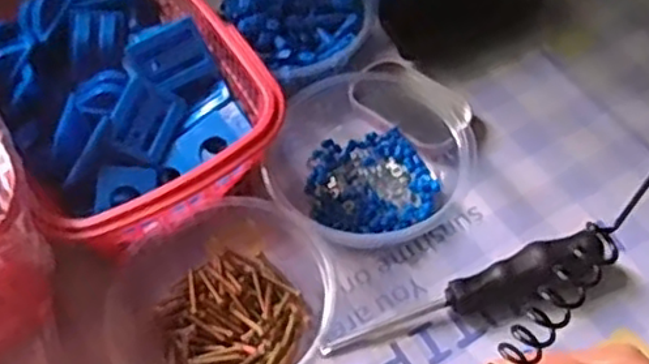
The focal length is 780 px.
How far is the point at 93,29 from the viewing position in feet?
1.61

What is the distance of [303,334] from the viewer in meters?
0.41

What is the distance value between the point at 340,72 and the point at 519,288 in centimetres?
17.9

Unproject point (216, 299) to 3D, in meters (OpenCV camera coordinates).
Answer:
(-0.059, 0.064, 0.424)

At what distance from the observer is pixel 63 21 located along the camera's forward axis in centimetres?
49.6

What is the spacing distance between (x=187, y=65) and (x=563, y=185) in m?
0.24

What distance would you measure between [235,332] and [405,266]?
103mm

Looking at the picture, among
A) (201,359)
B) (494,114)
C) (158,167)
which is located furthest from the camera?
(494,114)

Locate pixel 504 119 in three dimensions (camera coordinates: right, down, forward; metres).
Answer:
(0.114, -0.040, 0.494)

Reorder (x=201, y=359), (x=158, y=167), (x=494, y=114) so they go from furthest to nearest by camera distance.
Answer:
1. (x=494, y=114)
2. (x=158, y=167)
3. (x=201, y=359)

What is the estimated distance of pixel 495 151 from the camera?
19.00 inches

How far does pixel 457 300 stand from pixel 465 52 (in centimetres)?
18.3

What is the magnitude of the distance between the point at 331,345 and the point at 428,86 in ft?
0.60

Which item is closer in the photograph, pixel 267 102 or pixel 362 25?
pixel 267 102

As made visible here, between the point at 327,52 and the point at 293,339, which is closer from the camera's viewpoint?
the point at 293,339

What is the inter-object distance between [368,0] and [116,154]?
0.629 ft

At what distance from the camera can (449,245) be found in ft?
1.48

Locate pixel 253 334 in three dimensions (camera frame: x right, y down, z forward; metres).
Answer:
(-0.037, 0.081, 0.413)

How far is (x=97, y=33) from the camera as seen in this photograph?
1.611 ft

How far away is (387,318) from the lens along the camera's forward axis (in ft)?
1.40

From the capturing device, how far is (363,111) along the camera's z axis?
0.50 meters

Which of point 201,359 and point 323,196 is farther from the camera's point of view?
point 323,196

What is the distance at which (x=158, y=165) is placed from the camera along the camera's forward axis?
452 millimetres
